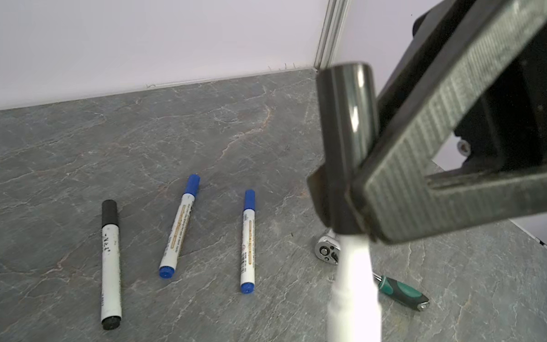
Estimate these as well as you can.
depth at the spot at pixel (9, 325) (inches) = 11.6
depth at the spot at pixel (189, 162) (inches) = 18.3
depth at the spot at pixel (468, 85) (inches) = 2.3
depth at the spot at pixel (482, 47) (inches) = 2.2
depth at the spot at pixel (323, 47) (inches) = 31.5
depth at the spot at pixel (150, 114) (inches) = 20.8
